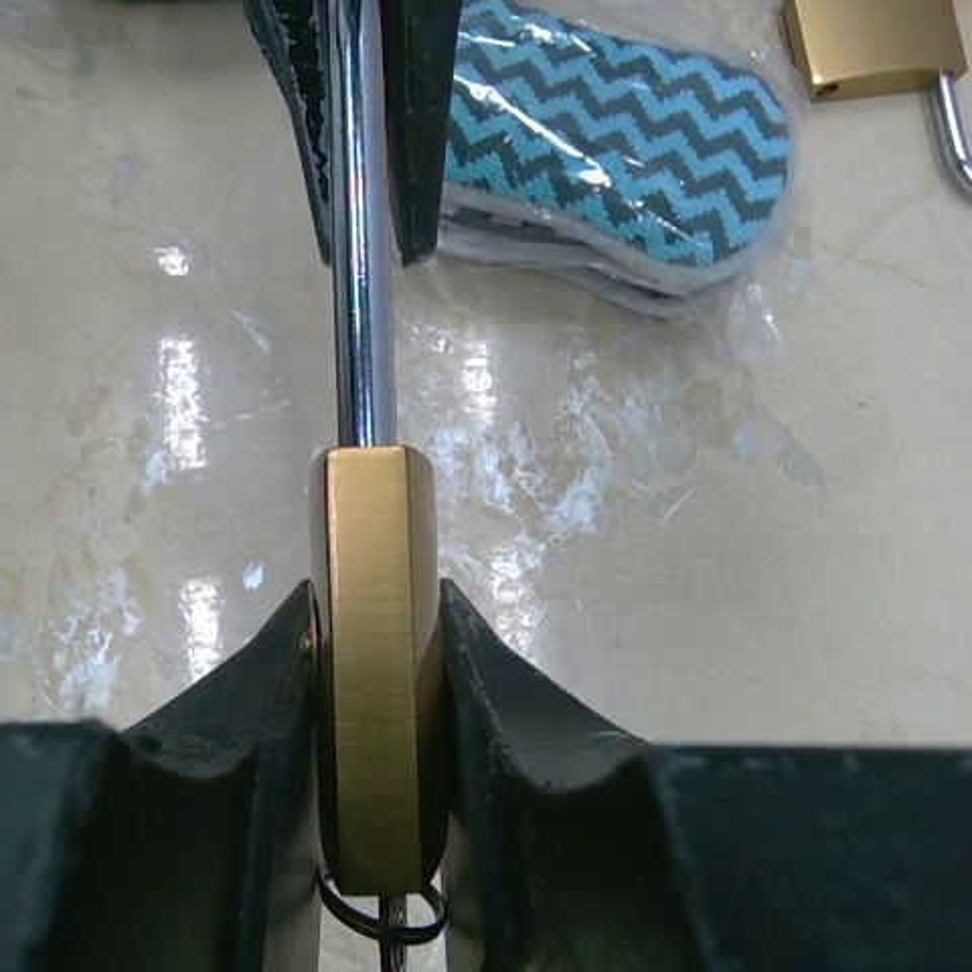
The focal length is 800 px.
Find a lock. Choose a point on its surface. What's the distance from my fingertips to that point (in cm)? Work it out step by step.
Where the fingertips would meet: at (381, 594), depth ≈ 14.9 cm
Lock: at (855, 49), depth ≈ 32.6 cm
Forward = object depth - fingertip depth = 32.6 - 14.9 = 17.7 cm
Right of the fingertips ≈ 19.5 cm
Down from the fingertips ≈ -20.4 cm
Distance = √(forward² + right² + down²) = √(17.7² + 19.5² + (-20.4)²) = 33.3 cm
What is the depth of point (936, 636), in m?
0.306
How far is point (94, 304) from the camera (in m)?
0.333
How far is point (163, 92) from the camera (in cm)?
34.6
